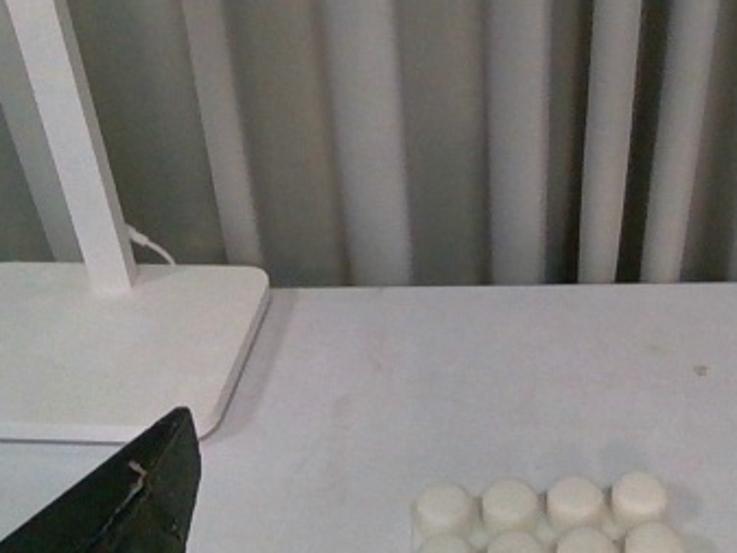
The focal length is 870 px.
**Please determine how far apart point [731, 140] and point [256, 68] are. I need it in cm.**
Close to 32.8 cm.

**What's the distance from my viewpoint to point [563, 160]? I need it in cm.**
The camera is 60.7 cm from point [563, 160].

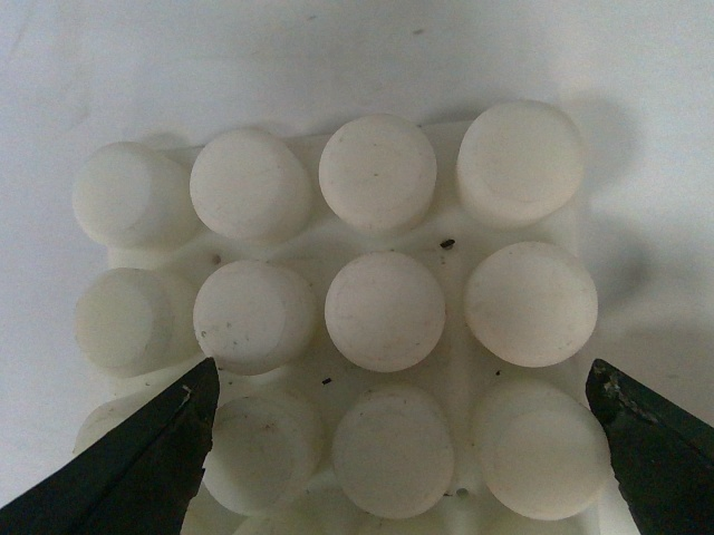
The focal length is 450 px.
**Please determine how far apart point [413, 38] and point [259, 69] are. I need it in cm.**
Close to 4.6 cm.

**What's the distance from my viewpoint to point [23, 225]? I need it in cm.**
The camera is 14.3 cm from point [23, 225].

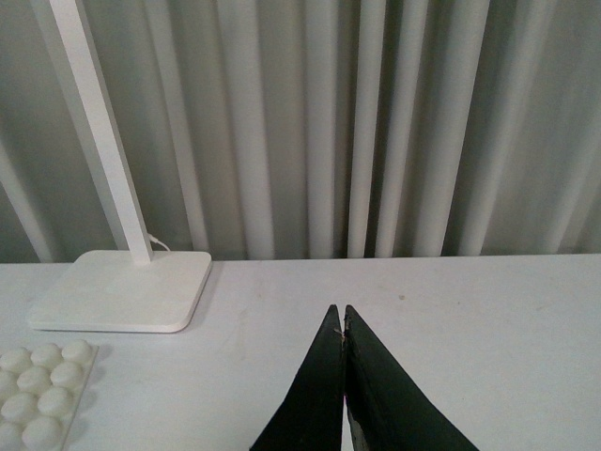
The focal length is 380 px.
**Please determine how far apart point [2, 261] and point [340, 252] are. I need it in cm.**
Close to 62.0 cm.

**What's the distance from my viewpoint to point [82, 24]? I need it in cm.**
The camera is 38.1 cm from point [82, 24].

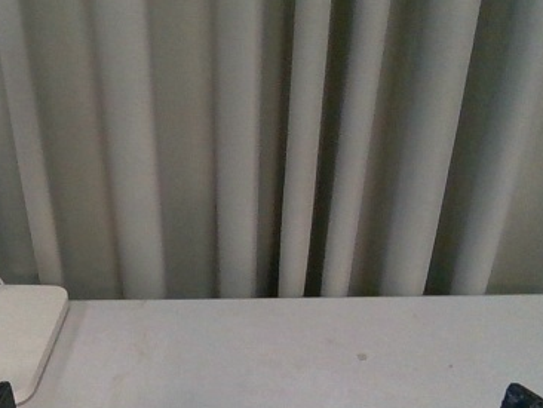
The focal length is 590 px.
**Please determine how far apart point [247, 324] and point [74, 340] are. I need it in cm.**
Close to 16.5 cm.

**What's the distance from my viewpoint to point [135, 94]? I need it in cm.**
The camera is 53.8 cm from point [135, 94].

